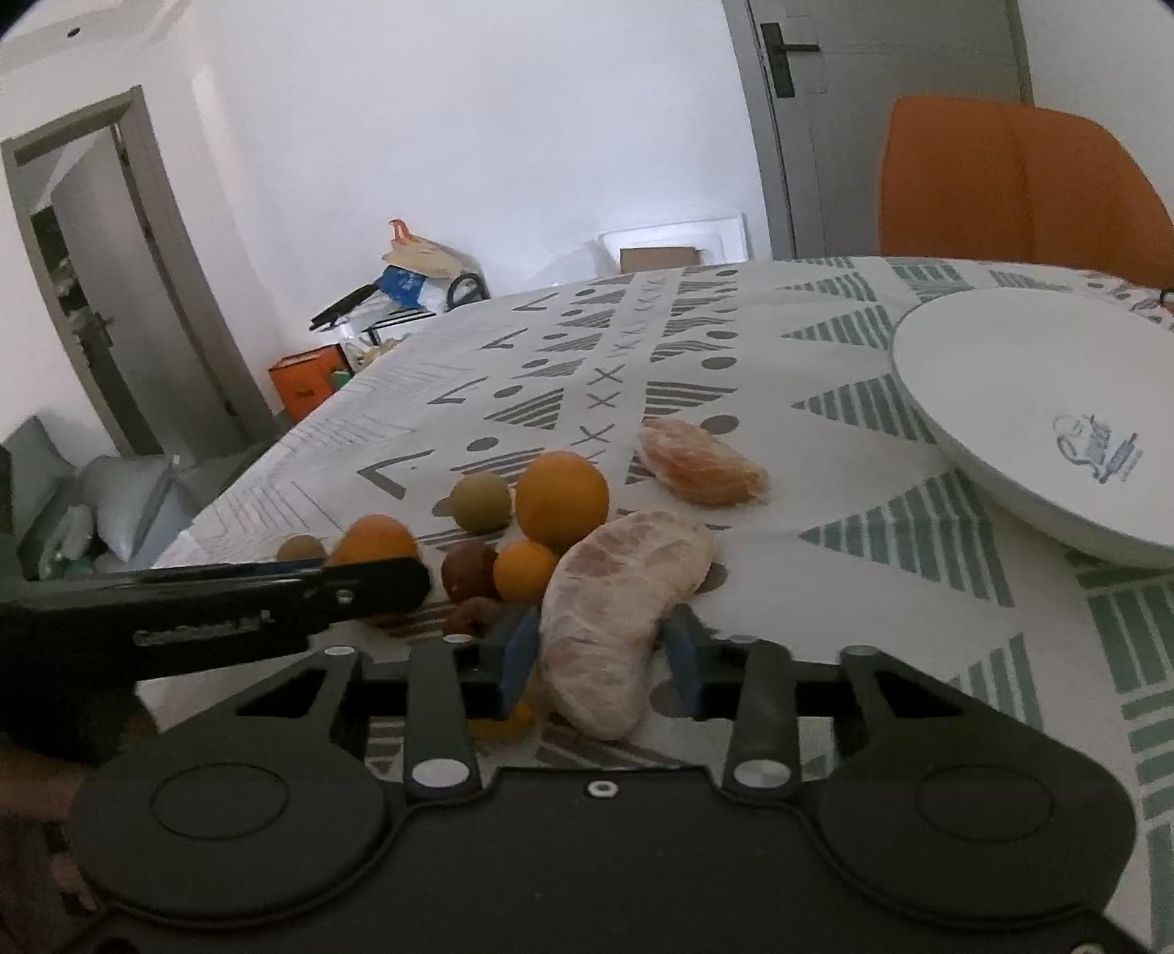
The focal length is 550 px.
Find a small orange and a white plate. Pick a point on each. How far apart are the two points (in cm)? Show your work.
Small orange: at (560, 494), depth ≈ 19.6 cm
White plate: at (1045, 395), depth ≈ 20.0 cm
Gap in the image plane ≈ 23.5 cm
Depth gap = 20.0 - 19.6 = 0.4 cm
Total distance = √(gap in the image plane² + depth gap²) = √(23.5² + 0.4²) = 23.5 cm
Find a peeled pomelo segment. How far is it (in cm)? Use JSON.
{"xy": [682, 455], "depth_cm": 21.3}
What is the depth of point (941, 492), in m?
0.181
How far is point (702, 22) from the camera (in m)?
1.100
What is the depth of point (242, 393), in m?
2.283
